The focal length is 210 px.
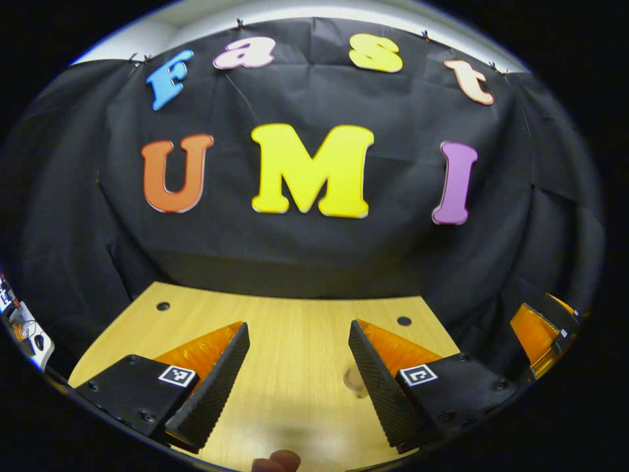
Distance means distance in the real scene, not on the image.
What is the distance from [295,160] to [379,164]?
0.203 metres

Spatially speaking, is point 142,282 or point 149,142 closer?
point 149,142

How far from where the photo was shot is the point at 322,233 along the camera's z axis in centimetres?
52.5

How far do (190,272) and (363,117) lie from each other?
2.239ft

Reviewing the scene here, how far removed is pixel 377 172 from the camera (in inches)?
18.76

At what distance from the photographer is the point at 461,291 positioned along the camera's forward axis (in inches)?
24.34

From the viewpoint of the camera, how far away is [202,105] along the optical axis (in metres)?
0.390

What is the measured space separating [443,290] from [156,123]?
110.1 cm

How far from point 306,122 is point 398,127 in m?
0.227

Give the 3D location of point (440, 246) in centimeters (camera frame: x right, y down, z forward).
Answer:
(38.4, 3.3, 55.5)

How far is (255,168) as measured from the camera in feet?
1.531

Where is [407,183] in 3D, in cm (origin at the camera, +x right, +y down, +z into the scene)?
(23.8, -15.1, 48.5)

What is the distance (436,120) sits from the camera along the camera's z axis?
41.5cm

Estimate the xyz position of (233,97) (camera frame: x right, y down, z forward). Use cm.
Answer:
(-20.0, -40.4, 39.4)

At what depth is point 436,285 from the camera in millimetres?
606

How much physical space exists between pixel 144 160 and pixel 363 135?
0.611 metres

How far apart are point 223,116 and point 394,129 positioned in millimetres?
429

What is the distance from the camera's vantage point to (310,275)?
1.860 ft

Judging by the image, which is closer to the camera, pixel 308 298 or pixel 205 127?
pixel 205 127

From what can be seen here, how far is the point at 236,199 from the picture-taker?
486mm
